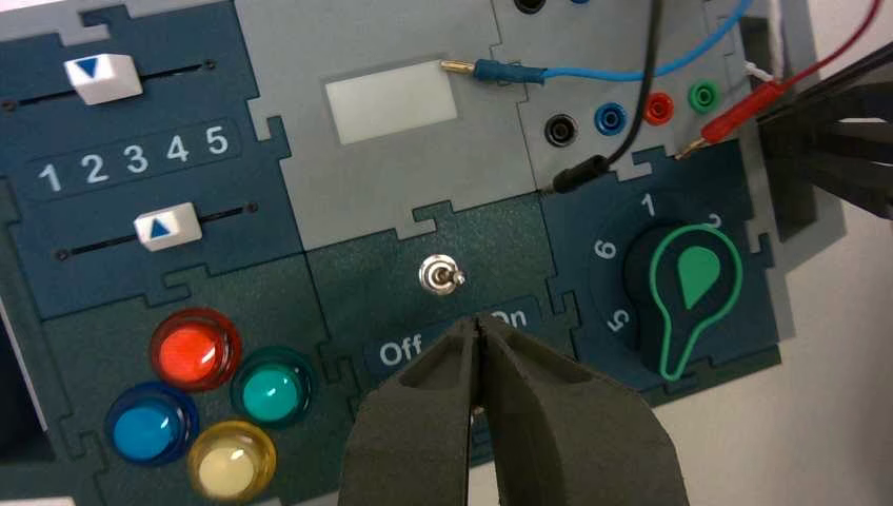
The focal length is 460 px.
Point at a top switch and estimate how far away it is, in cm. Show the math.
Pixel: (103, 78)
Edge pixels: (98, 55), (108, 101)
Size in the image = √((108 − 98)² + (101 − 55)²) = 47 px
True size ≈ 1.6 cm
Depth = focal length × true size ÷ size in the image = 460 × 1.6 ÷ 47 = 15.7 cm
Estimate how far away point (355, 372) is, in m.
0.19
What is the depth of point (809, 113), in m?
0.18
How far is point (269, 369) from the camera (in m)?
0.17
